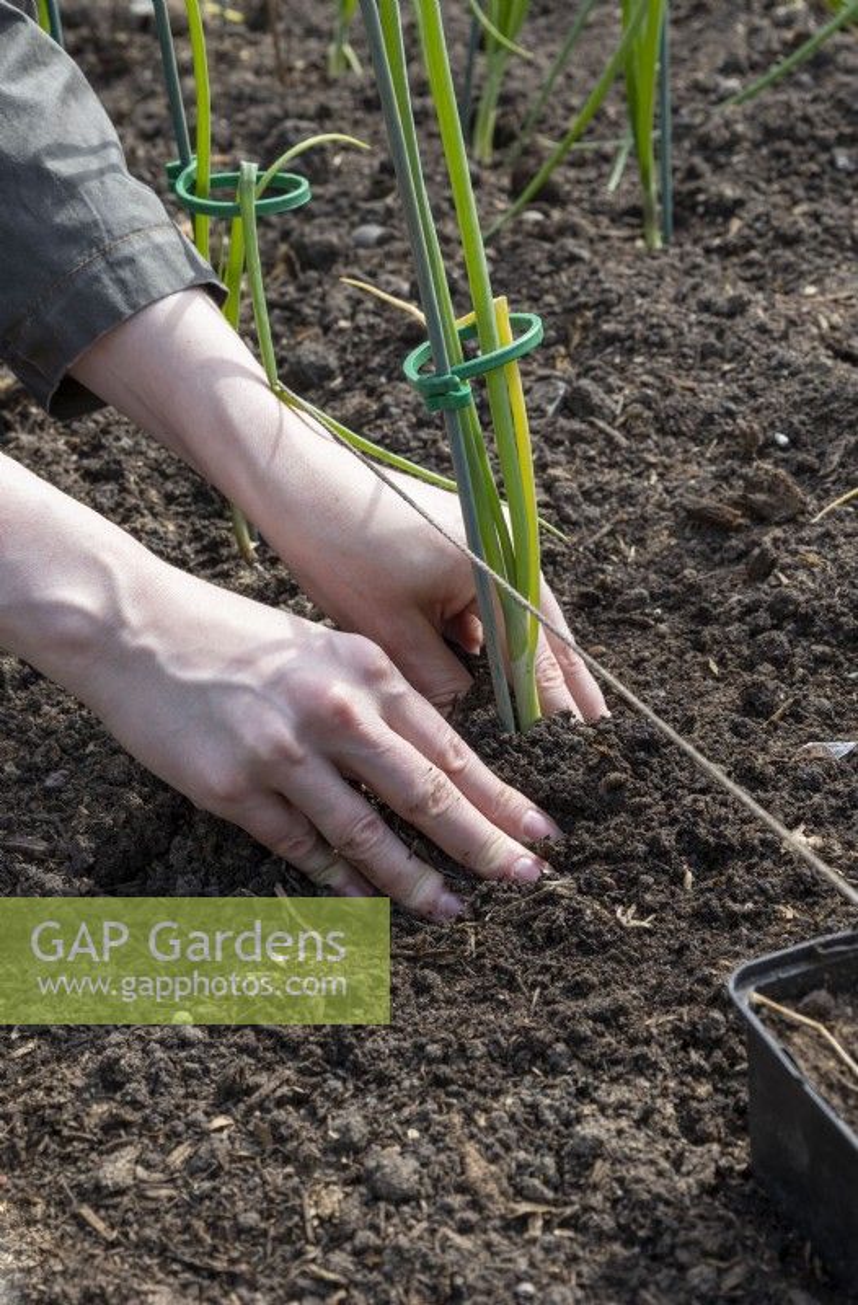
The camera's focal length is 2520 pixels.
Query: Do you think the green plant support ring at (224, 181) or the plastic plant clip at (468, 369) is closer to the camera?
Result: The plastic plant clip.
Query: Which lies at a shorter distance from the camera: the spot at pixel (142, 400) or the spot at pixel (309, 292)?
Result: The spot at pixel (142, 400).
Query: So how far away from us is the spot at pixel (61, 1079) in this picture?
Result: 88.2 cm.
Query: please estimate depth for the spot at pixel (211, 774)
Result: 87.6 cm.
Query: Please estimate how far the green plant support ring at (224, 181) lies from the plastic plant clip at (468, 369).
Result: 19.3 cm.
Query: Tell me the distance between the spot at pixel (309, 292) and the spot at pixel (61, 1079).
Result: 54.8 cm.
